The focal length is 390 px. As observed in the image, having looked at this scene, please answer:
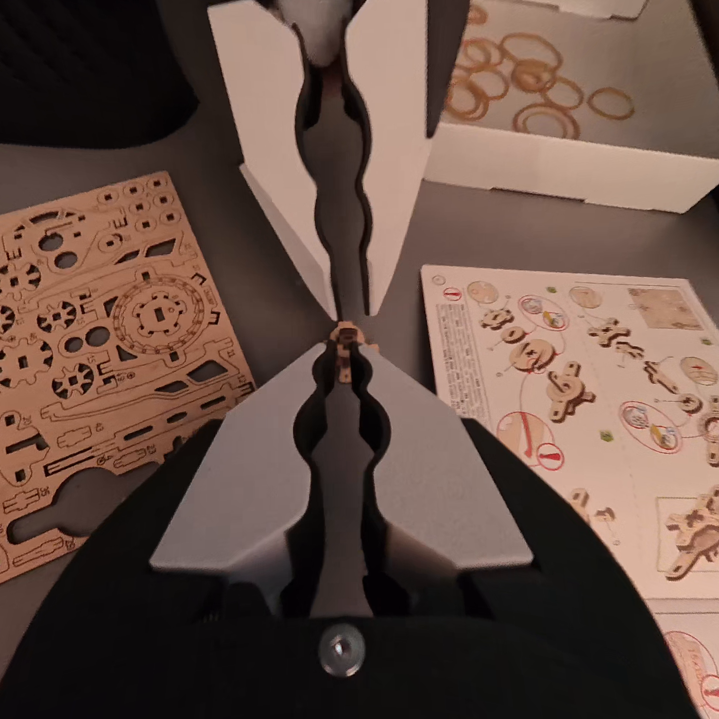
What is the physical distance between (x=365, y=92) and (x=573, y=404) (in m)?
0.139

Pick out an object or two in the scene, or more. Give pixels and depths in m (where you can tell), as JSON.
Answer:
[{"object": "white box", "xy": [589, 173], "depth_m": 0.213}, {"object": "booklet", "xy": [614, 415], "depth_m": 0.162}, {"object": "wooden sheet", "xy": [33, 365], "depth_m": 0.163}, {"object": "wooden assembly", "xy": [345, 339]}]

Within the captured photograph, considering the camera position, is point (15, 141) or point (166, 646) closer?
point (166, 646)

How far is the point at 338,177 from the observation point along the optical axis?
222 mm

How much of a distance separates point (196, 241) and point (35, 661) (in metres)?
0.179

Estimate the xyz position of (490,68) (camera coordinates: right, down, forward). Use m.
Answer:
(0.086, -0.190, 0.268)

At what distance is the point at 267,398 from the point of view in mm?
101

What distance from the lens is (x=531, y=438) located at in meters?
0.154

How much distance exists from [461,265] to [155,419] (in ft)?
0.531

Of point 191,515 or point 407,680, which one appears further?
point 191,515

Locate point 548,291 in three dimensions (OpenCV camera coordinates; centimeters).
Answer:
(9.4, -3.3, 20.0)

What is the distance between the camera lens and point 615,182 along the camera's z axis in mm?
217

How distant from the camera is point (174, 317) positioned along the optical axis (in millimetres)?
177

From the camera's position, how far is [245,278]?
19.1 cm

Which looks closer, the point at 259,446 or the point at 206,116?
the point at 259,446

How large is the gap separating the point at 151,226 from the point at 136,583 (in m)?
0.184

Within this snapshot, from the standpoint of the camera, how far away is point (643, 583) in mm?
145

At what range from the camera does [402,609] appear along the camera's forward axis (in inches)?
5.49
